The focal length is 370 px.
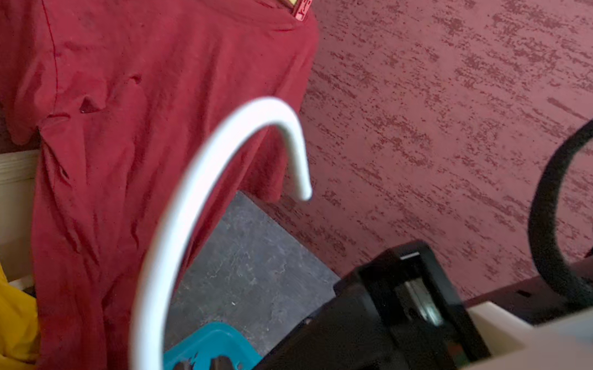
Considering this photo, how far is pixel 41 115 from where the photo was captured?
1.245 ft

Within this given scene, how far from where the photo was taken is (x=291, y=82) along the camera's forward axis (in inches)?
21.89

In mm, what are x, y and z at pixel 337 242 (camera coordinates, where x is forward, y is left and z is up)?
(867, -78, -116)

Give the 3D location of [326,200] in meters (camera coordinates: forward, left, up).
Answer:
(0.857, -0.055, -0.031)

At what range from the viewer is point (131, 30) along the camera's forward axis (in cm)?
43.0

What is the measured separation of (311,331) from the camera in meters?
0.134

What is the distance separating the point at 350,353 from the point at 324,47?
2.400ft

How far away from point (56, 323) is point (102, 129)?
236 mm

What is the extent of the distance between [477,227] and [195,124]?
525 millimetres

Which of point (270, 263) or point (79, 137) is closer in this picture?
point (79, 137)

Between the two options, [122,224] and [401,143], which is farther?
[401,143]

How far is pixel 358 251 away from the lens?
85.2 cm

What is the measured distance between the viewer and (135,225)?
0.514 metres

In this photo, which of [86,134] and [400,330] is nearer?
[400,330]

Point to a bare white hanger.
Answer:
[168, 229]

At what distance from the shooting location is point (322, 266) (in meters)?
0.831

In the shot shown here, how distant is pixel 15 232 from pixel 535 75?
81.5cm

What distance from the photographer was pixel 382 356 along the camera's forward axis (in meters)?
0.135
